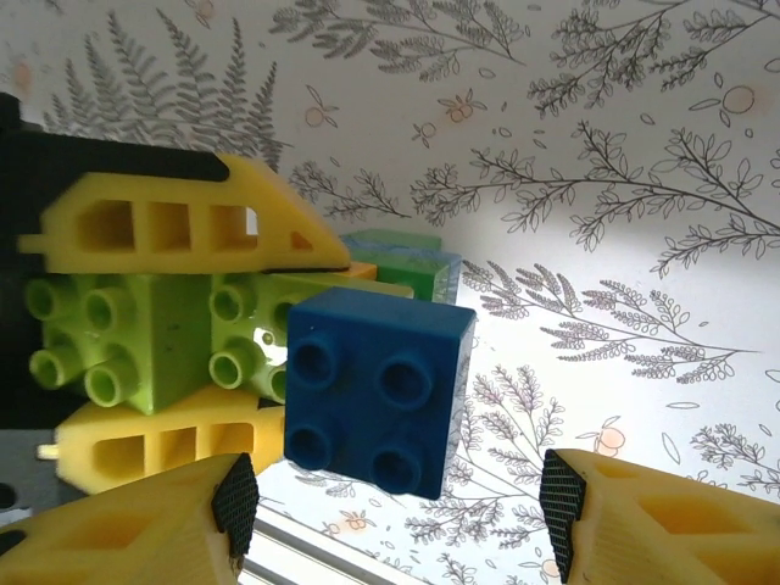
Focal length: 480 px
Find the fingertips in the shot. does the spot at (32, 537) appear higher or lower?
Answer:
The spot at (32, 537) is lower in the shot.
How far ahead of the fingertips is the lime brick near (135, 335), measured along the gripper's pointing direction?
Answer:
I'd say 19 mm.
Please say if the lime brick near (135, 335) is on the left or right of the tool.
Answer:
Left.
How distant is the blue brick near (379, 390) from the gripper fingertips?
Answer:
Close to 23 mm.
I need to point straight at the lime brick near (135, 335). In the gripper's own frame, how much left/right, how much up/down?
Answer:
It's 56 mm to the left and 21 mm up in the gripper's frame.
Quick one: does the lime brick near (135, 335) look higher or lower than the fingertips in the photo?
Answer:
In the photo, the lime brick near (135, 335) appears higher than the fingertips.
